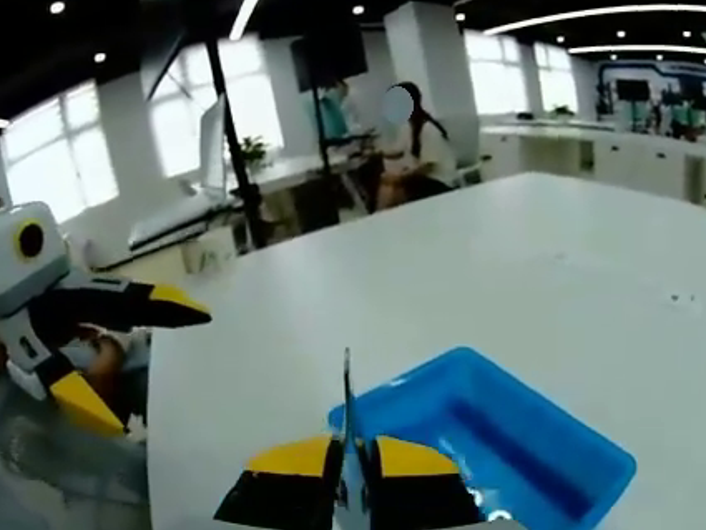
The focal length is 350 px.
If I'm looking through this camera, how far away is pixel (627, 331)?
=> 0.29 m
Find the distance between pixel (489, 115) and the camera.
=> 4.71 m
distance camera pixel (353, 191)
=> 2.37 m
From this vantage point, how far off is pixel (610, 70)?
=> 4.22 m
What is the distance between pixel (489, 115) and pixel (577, 102), measured point to point?
=> 2.09 m
